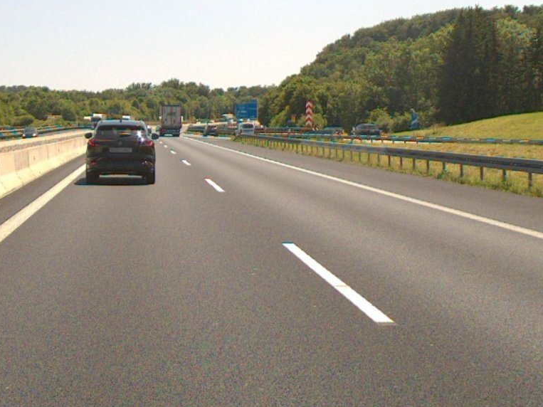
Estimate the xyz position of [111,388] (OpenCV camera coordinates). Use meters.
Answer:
(-0.94, 1.03, 6.73)

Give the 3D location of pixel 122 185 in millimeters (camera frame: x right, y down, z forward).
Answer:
(-3640, -415, 27939)

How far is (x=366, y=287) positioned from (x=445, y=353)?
322 cm

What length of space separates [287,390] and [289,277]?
16.4ft

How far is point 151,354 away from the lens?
7655 mm

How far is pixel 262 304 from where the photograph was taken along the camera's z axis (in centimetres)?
982

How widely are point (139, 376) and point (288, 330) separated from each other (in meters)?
1.92

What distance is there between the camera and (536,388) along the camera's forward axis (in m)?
6.93

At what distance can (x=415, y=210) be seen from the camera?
21.0 m

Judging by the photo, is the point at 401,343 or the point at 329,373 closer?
the point at 329,373

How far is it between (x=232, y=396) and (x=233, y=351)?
4.32 ft

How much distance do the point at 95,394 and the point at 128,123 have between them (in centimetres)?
2189

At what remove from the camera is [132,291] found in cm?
1047

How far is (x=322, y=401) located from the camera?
6513mm

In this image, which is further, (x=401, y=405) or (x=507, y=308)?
(x=507, y=308)

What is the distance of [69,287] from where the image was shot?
34.8ft

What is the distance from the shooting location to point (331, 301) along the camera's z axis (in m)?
10.1

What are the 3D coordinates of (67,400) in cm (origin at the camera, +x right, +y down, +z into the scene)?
(-114, 105, 639)

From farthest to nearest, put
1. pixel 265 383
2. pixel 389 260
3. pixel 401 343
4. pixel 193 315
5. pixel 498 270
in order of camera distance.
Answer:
1. pixel 389 260
2. pixel 498 270
3. pixel 193 315
4. pixel 401 343
5. pixel 265 383

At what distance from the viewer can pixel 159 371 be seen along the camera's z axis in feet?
23.5

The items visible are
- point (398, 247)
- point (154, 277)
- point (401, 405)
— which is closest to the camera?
point (401, 405)

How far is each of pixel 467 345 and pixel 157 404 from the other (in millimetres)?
2759

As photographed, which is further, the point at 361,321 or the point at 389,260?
the point at 389,260
